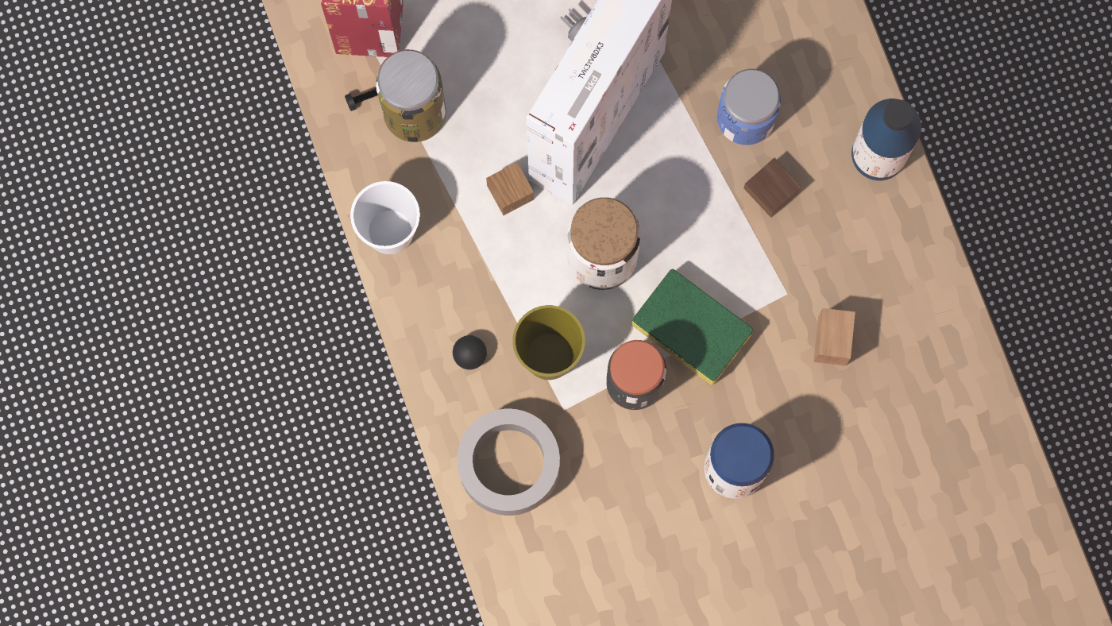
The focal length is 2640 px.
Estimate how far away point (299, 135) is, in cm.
387.4
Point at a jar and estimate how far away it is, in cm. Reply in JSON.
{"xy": [411, 95], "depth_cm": 276.5}
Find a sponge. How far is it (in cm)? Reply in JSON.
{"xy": [692, 326], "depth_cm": 283.3}
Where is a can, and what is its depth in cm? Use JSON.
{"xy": [739, 460], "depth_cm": 271.7}
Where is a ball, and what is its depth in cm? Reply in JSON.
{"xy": [469, 352], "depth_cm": 282.4}
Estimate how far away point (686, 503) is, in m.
2.83
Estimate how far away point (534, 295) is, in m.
2.87
